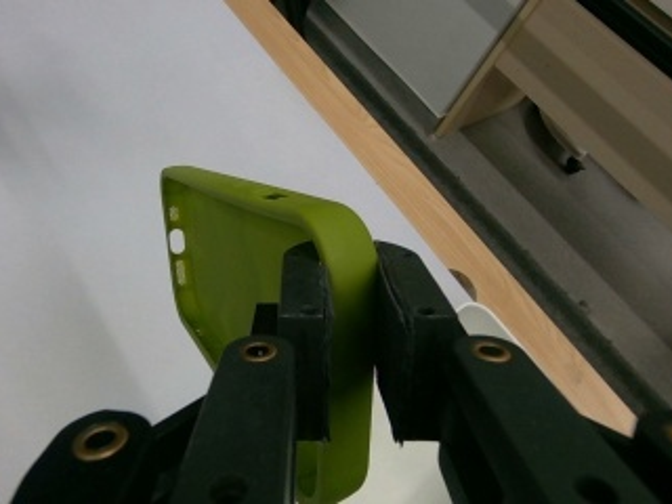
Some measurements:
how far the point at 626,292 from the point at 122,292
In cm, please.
About 172.1 centimeters.
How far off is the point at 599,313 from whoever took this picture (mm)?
Looks like 1517 millimeters.
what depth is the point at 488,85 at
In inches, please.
Somewhere near 62.6 inches.
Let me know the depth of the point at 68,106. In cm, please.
I'd estimate 43.4 centimeters.
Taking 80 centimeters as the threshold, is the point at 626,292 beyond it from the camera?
Yes.
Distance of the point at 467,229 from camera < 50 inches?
Yes.
